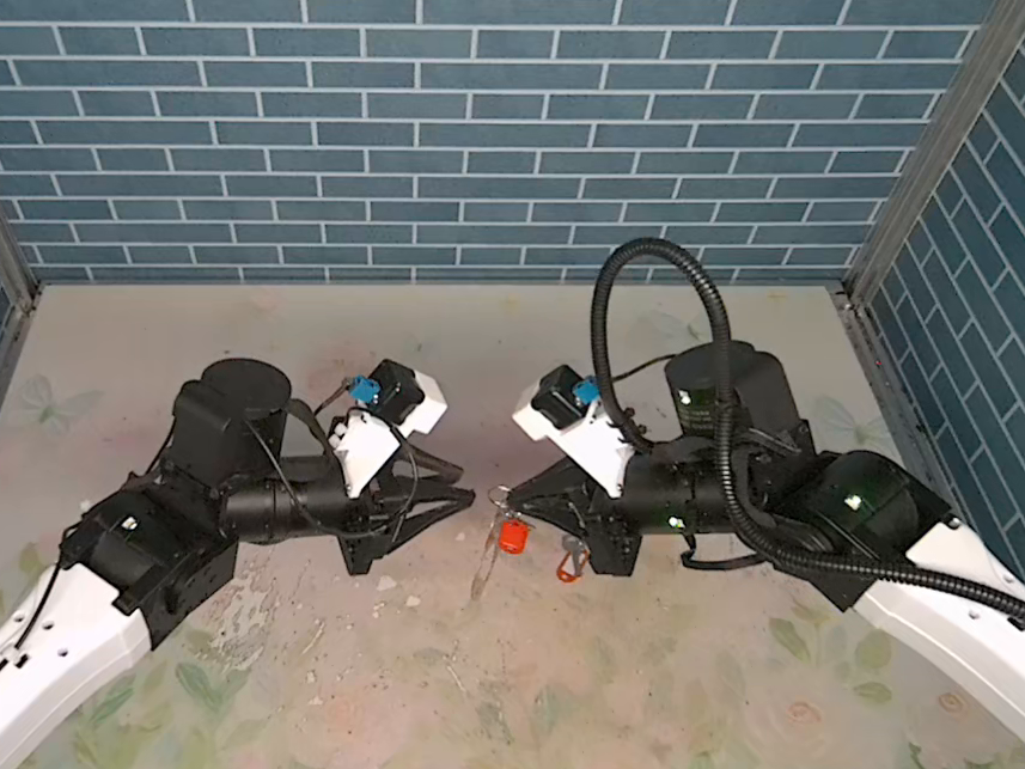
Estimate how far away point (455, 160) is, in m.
1.11
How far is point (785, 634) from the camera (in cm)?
92.1
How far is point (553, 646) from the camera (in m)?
0.91
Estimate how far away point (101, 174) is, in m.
1.12
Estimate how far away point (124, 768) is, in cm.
83.4
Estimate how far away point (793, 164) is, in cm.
111.8
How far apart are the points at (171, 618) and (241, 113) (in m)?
0.70
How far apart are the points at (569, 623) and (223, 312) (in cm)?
61.9
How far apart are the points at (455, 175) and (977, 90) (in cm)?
61.5
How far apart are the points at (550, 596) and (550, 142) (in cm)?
54.3
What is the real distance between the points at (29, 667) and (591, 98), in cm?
85.8
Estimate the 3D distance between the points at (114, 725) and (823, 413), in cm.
90.2
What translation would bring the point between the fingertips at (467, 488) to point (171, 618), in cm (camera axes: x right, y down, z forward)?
-18.7, 5.9, -13.6
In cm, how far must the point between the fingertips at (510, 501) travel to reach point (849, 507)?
26.1
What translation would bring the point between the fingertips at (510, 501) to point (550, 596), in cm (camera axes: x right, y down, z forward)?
7.2, 14.0, 24.8
